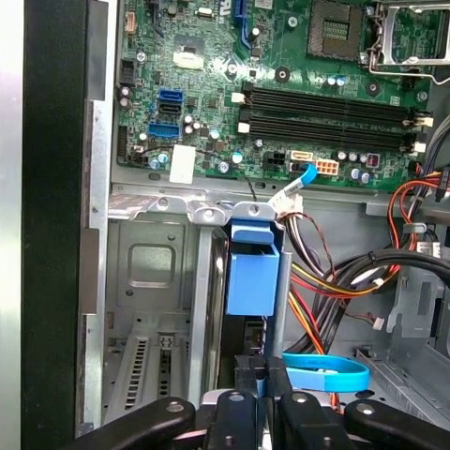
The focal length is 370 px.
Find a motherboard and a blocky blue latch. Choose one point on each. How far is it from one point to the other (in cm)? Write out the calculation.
Motherboard: pixel (242, 89), depth ≈ 27.4 cm
Blocky blue latch: pixel (254, 252), depth ≈ 15.7 cm
Offset across the image ≈ 11.4 cm
Depth offset = 27.4 - 15.7 = 11.7 cm
Straight-line distance = sqrt(offset across the image^2 + depth offset^2) = sqrt(11.4^2 + 11.7^2) = 16.3 cm
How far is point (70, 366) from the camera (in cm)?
13.3
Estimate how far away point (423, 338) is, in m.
0.29
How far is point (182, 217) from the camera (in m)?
0.30
